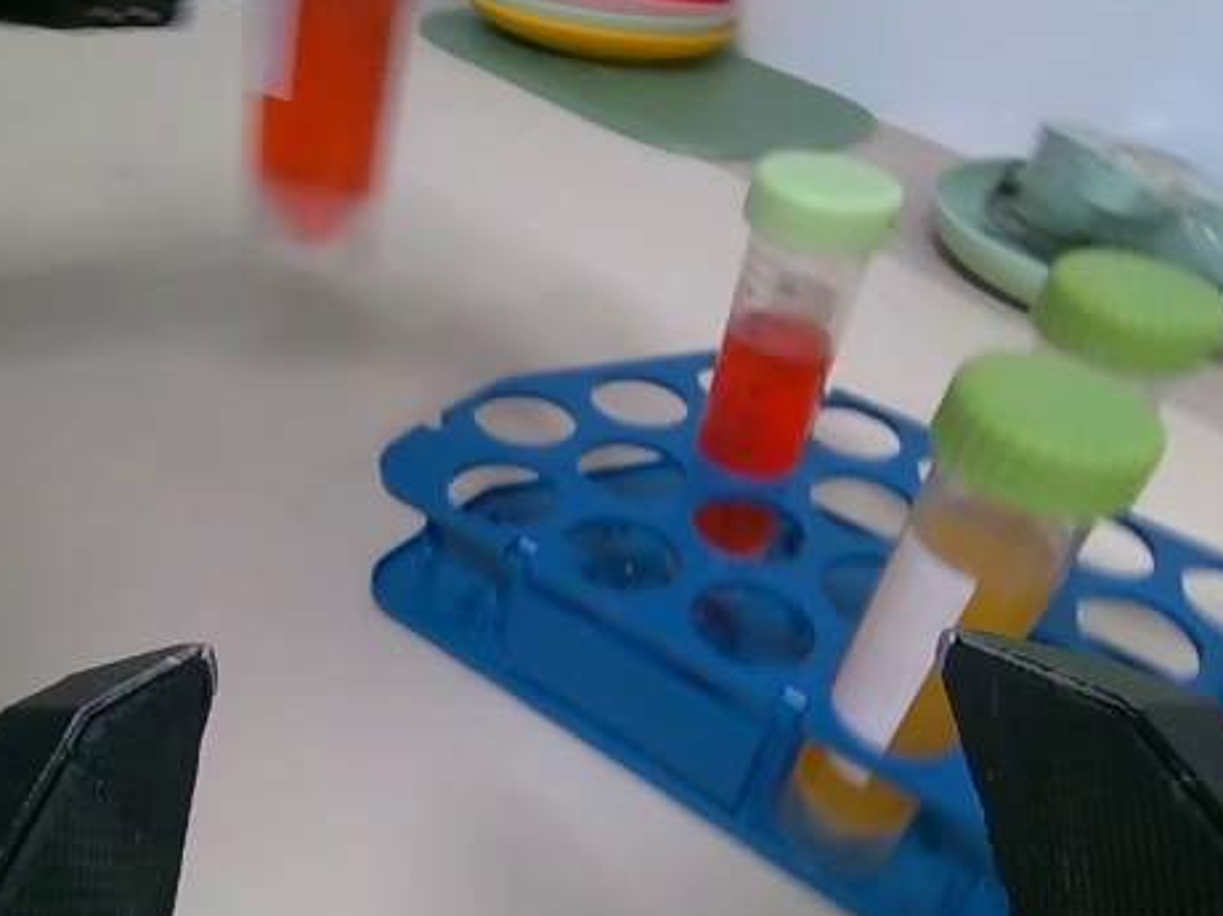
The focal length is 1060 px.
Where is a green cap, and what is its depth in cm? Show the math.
Pixel: (1035, 431)
Edge pixels: (946, 394), (1150, 476)
Span in the image = sqrt((1150 - 946)**2 + (476 - 394)**2) = 220 px
True span ~ 3.4 cm
Distance from the camera = focal length * true span / span in the image = 1060 * 3.4 / 220 = 16.4 cm
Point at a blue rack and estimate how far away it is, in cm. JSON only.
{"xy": [558, 569], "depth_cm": 24.7}
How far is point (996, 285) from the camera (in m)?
0.489
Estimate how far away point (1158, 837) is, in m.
0.069
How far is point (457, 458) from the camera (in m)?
0.278
